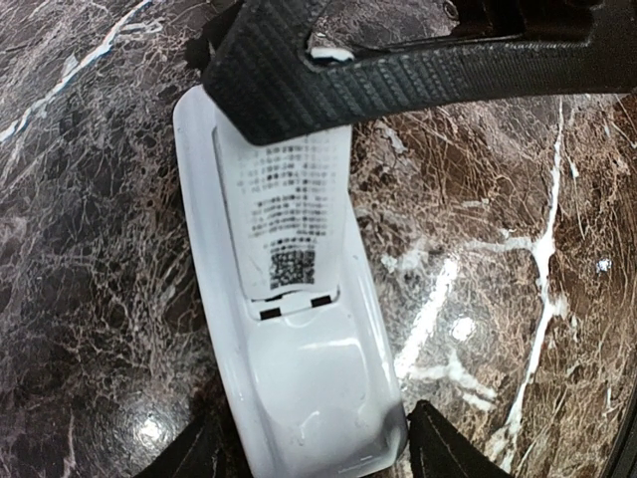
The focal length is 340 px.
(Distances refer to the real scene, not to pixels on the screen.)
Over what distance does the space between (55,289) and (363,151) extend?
0.123 metres

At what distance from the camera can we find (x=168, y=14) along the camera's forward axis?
0.125 meters

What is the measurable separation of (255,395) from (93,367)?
5.9 centimetres

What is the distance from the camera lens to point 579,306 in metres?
0.124

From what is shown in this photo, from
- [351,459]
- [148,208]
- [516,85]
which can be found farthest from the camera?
[148,208]

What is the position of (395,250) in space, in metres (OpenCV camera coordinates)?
(0.030, 0.003, 0.116)

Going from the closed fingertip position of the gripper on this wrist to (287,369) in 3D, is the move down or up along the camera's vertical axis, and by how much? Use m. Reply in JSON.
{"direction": "up", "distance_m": 0.021}

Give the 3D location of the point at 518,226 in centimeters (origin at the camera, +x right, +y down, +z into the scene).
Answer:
(8.8, -0.6, 12.6)

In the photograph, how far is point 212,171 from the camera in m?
0.093

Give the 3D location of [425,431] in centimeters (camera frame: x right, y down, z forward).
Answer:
(3.0, 5.0, 7.6)

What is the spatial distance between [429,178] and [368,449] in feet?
0.316

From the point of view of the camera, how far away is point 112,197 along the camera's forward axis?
0.346 ft

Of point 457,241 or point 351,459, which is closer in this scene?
point 351,459

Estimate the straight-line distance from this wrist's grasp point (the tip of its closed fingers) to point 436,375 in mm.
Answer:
45

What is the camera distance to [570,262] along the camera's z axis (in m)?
0.127

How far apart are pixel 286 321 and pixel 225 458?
38mm

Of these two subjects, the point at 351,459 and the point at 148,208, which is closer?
the point at 351,459

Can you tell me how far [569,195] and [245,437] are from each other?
174 mm

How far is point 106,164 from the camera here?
0.352 feet

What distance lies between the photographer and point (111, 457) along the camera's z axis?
0.087 metres

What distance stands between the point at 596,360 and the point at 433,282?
108 millimetres

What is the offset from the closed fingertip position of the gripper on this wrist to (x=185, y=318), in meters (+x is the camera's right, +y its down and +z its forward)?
(-0.042, -0.030, 0.009)

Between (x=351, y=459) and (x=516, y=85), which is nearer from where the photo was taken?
(x=516, y=85)

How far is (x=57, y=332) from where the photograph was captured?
0.304 feet

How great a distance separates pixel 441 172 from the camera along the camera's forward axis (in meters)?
0.125

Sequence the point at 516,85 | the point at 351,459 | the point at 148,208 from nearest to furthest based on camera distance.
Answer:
the point at 516,85, the point at 351,459, the point at 148,208

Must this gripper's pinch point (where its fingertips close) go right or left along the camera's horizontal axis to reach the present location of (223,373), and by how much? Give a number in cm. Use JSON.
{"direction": "left", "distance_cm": 2.5}
